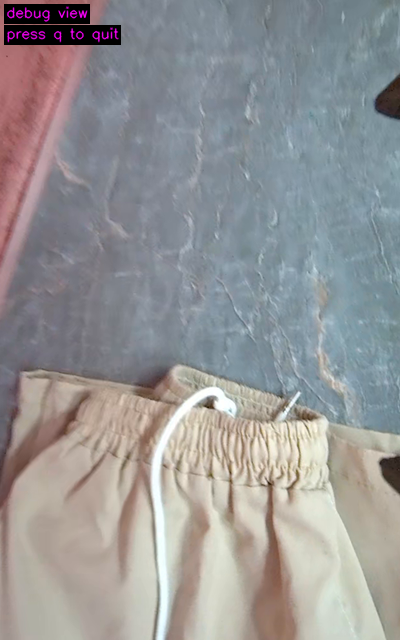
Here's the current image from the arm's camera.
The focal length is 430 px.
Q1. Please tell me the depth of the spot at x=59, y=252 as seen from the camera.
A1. about 15.0 inches

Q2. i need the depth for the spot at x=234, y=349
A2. about 13.2 inches

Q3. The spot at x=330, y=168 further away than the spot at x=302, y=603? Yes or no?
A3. yes

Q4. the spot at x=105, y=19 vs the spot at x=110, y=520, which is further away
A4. the spot at x=105, y=19

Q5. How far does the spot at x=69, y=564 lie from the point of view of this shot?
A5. about 12.0 inches

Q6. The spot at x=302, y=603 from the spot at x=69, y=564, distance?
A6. about 5.6 inches

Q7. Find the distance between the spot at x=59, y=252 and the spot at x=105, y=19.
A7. about 9.3 inches

